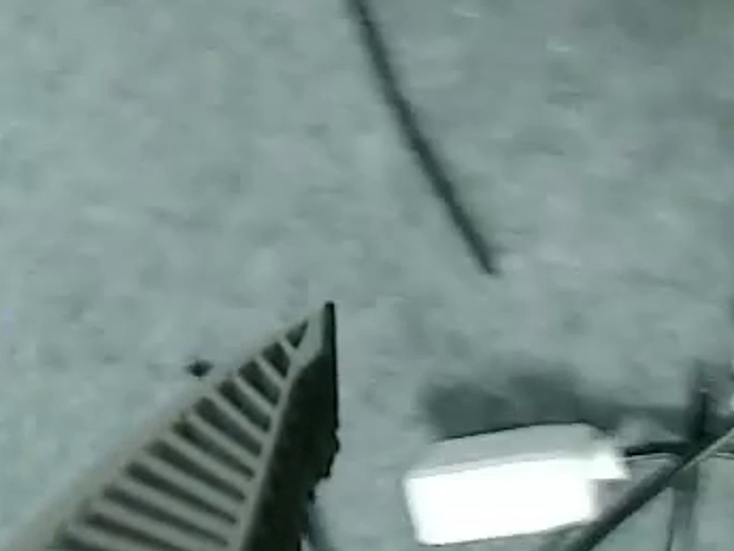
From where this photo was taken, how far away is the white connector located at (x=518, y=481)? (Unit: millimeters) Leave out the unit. 257
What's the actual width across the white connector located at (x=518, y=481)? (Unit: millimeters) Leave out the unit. 30
